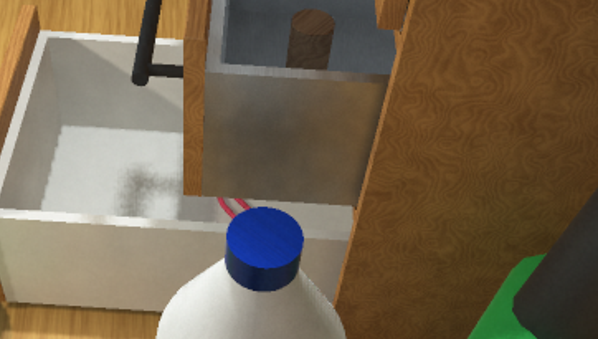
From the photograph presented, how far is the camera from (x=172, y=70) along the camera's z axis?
1.664ft

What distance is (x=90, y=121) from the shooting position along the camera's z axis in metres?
0.752

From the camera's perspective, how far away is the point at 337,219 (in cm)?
71.4

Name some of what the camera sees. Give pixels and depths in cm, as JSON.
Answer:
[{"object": "cylinder", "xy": [309, 40], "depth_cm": 56.5}]

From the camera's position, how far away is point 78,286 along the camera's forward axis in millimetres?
608

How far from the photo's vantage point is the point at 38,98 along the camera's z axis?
25.97 inches

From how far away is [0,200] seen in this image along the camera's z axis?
0.564 metres

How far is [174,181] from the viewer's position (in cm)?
72.3

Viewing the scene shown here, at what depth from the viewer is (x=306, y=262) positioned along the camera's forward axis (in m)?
0.585
